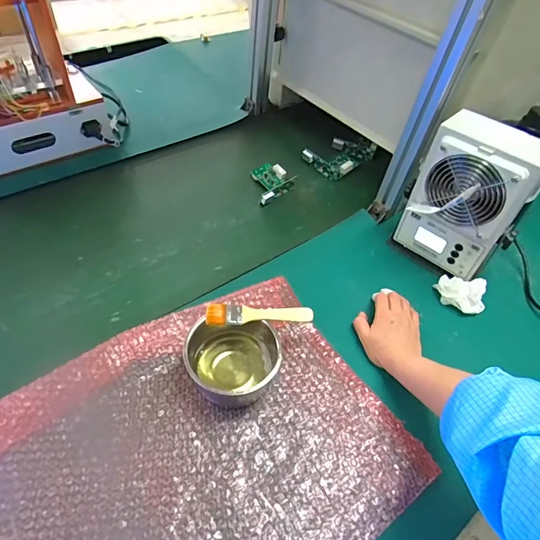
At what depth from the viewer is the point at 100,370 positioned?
52.0 cm

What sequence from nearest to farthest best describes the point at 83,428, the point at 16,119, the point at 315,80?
the point at 83,428
the point at 16,119
the point at 315,80

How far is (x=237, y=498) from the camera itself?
0.456 m

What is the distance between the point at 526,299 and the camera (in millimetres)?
693

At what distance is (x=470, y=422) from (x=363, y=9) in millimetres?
698

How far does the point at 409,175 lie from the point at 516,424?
49.6 centimetres

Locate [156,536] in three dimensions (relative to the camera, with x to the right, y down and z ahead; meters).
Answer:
(-0.122, 0.285, 0.424)

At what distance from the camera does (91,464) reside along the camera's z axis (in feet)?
1.539

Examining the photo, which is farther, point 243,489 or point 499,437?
point 243,489

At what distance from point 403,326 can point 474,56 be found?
41.2 cm

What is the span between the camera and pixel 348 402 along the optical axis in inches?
21.46

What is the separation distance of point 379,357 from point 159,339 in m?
0.315

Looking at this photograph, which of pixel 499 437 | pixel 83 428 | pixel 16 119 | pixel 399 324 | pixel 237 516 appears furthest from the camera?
pixel 16 119

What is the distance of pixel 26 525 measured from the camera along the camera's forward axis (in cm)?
42.5

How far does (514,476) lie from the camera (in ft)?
0.927

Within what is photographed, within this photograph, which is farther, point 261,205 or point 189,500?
point 261,205

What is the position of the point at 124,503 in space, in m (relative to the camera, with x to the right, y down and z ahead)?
(-0.162, 0.261, 0.443)

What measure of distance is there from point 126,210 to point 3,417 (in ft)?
1.343

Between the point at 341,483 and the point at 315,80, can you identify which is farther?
the point at 315,80

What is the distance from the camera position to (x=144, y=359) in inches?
21.51

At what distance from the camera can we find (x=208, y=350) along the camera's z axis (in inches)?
22.26

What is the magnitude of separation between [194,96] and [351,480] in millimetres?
969

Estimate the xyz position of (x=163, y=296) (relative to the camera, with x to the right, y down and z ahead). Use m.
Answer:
(-0.172, 0.044, 0.642)
